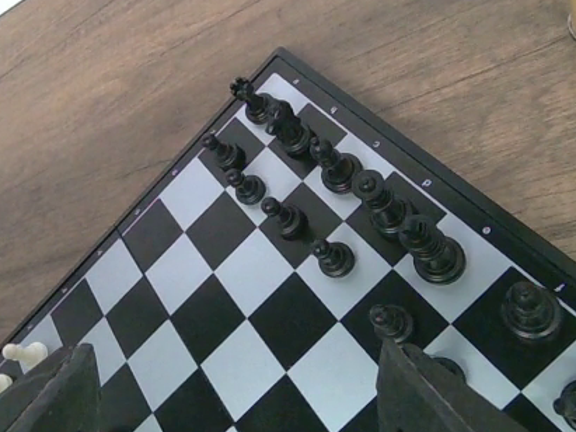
- 3D dist the point at (499, 362) to the point at (501, 270): 1.3 inches
- measured distance the point at (220, 284) to the point at (443, 415): 7.9 inches
- nearer of the point at (331, 408) and the point at (443, 415): the point at (443, 415)
